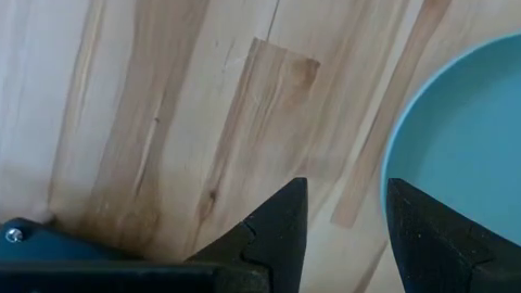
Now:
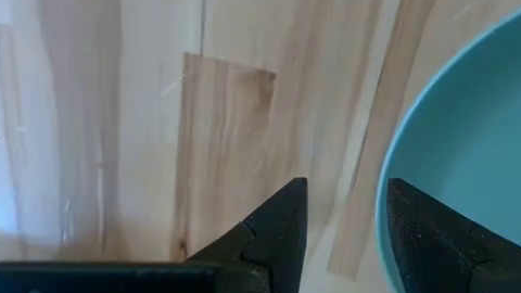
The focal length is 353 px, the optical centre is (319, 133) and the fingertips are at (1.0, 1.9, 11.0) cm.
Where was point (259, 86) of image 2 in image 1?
[306, 70]
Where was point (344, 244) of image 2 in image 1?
[348, 198]
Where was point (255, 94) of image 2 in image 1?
[302, 76]
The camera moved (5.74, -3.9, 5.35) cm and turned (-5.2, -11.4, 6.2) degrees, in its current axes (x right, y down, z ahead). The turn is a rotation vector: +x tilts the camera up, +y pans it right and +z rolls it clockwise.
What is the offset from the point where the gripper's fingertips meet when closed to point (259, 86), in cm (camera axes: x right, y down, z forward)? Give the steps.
Match in image 1: (306, 70)
Lens distortion: small
Without the rotation = (306, 70) rotated by (5.2, 11.4, -6.2) degrees = (368, 33)
Shift in x = 368 − 259 = 109 px
Pixels from centre = 368 − 319 = 49 px
Depth = (focal length × move right − pixels from centre × move ahead) ÷ shift = (353 × 5.74 − 49 × 5.35) ÷ 109 = (2026.22 − 262.15) ÷ 109 = 1764.07 ÷ 109 = 16.2 cm
Right of the camera = (x − centre x) × depth ÷ focal length = (259 − 319) × 16.2 ÷ 353 = -2.8 cm
Down from the camera = (y − centre y) × depth ÷ focal length = (86 − 133) × 16.2 ÷ 353 = -2.2 cm
Offset = (right, down, depth) − fingertips = (-2.8, -2.2, 16.2) − (1.0, 1.9, 11.0) = (-3.8, -4.1, 5.2) cm
If I closed now, would that point be between the fingertips? no
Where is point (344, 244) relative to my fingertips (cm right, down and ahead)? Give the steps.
Match in image 1: (348, 198)
Lens distortion: small
Without the rotation = (348, 198) rotated by (5.2, 11.4, -6.2) degrees = (425, 160)
Shift in y = 160 − 244 = -84 px
Pixels from centre = 160 − 133 = 27 px
Depth = (focal length × move down − pixels from centre × move ahead) ÷ shift = (353 × (-3.9) − 27 × 5.35) ÷ (-84) = (-1376.7 − 144.45) ÷ (-84) = -1521.15 ÷ (-84) = 18.1 cm
Right of the camera = (x − centre x) × depth ÷ focal length = (344 − 319) × 18.1 ÷ 353 = 1.3 cm
Down from the camera = (y − centre y) × depth ÷ focal length = (244 − 133) × 18.1 ÷ 353 = 5.7 cm
Offset = (right, down, depth) − fingertips = (1.3, 5.7, 18.1) − (1.0, 1.9, 11.0) = (0.3, 3.8, 7.1) cm
If I closed now, would that point be between the fingertips? no
